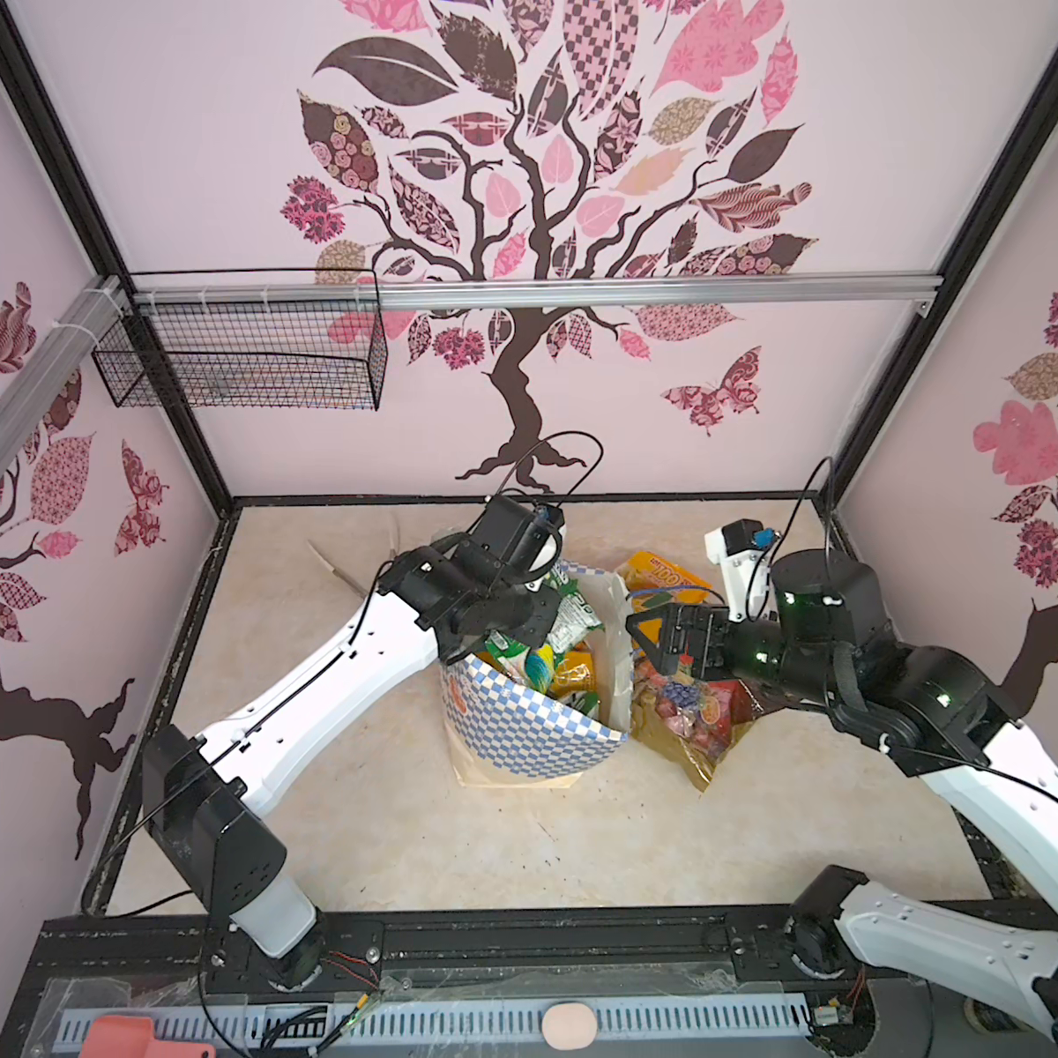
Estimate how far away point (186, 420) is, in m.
1.092
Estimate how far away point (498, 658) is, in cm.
74.6
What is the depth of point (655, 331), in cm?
102.6
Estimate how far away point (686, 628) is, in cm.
57.4
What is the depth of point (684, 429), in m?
1.176
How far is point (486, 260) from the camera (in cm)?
92.6
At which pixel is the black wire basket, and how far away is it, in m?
(226, 357), 1.241 m
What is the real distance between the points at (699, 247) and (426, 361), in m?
0.448
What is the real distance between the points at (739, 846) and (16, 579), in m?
0.956
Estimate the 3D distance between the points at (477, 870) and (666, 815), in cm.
26.5
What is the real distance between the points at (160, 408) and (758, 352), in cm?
99.8
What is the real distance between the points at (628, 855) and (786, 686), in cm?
42.8
